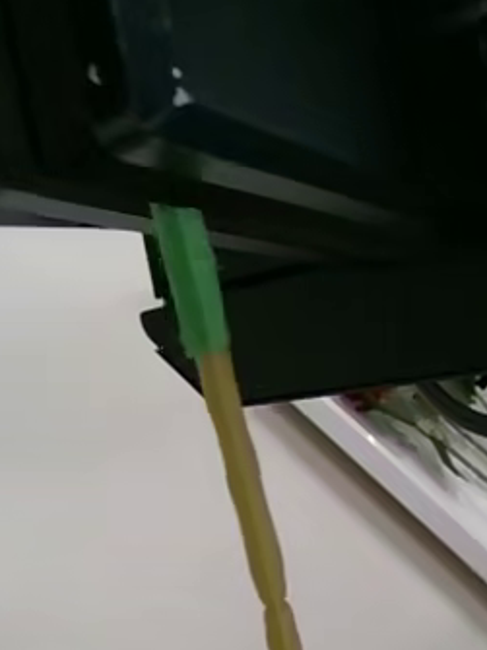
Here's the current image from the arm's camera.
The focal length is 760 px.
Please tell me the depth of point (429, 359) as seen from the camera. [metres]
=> Around 0.110 m
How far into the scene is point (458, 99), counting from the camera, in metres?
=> Around 0.091 m
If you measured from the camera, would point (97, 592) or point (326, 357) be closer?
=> Point (326, 357)
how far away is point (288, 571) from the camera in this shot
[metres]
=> Around 0.463 m
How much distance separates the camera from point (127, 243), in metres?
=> Around 0.756 m
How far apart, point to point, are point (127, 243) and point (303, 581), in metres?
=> Around 0.405 m
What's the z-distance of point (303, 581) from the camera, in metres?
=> Around 0.464 m
